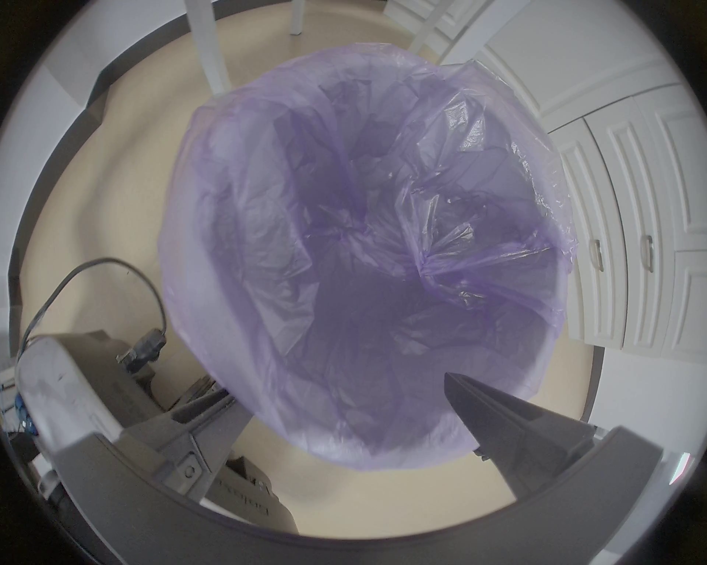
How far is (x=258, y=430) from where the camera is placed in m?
0.268

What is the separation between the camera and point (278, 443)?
275 millimetres

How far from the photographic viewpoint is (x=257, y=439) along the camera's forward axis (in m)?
0.266
